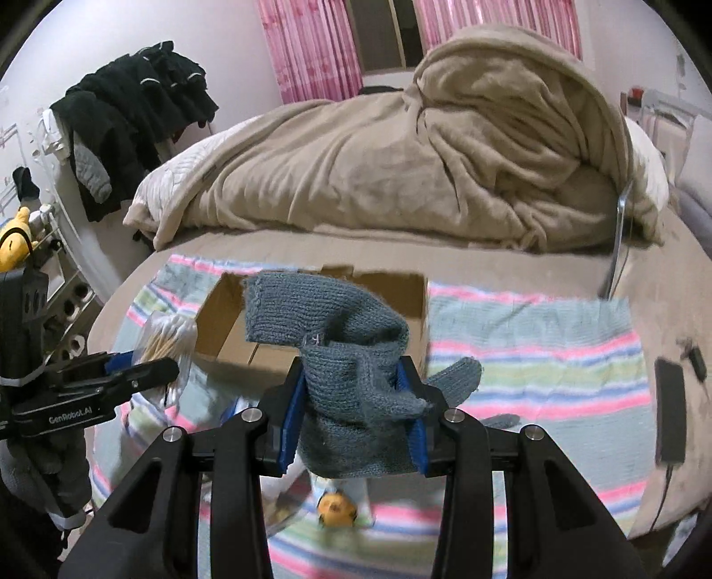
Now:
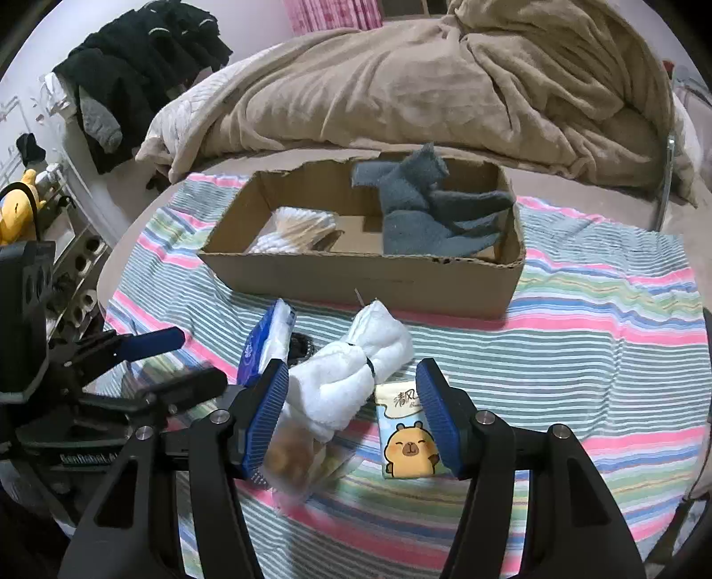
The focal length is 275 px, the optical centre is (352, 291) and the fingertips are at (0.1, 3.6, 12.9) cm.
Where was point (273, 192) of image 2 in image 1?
[239, 290]
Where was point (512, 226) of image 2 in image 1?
[420, 339]
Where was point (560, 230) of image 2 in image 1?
[491, 319]
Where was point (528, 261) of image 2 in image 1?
[451, 357]
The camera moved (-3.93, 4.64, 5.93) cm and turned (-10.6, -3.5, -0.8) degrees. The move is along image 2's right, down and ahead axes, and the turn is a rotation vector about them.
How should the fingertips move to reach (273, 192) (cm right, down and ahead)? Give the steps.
Same point in image 1: (239, 290)
Lens distortion: too large to triangulate
Depth by eye ≈ 28.8 cm
Right of the camera ≈ -8.9 cm
Down from the camera ≈ -11.2 cm
From the fingertips = (right, down, depth) − fingertips = (-8.9, -11.2, 28.8) − (0.1, 3.6, 12.9) = (-9.0, -14.8, 15.9) cm
Between the fingers? no
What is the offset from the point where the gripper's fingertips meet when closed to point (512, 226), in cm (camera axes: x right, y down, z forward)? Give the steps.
Same point in image 1: (420, 339)
Lens distortion: too large to triangulate
Depth by eye ≈ 16.0 cm
Right of the camera ≈ 10.9 cm
Down from the camera ≈ -4.5 cm
From the fingertips = (right, down, depth) − fingertips = (10.9, -4.5, 16.0) − (0.1, 3.6, 12.9) = (10.8, -8.1, 3.1) cm
Between the fingers? no
